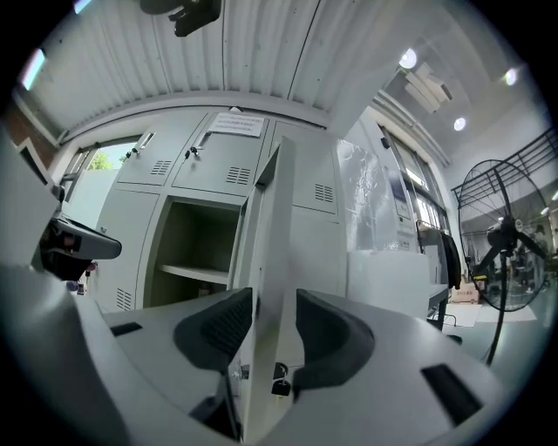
Depth of the surface at (x=398, y=219) from the viewer, in centimeters? No need to be exact. Just the number.
109
Who's closer to the camera, the surface at (x=205, y=266) or the surface at (x=198, y=140)?
surface at (x=198, y=140)
Could you tell me how far apart the surface at (x=364, y=160) and the surface at (x=398, y=219) really are, in centimeters? No need to be exact. Just the number.
93
Find the distance between the surface at (x=163, y=223) and the camera. (in centimeters) No need to be exact. Just the number.
33
What distance separates the surface at (x=211, y=240) from the surface at (x=225, y=310), in centimeters? No need to be exact. Just the number.
70
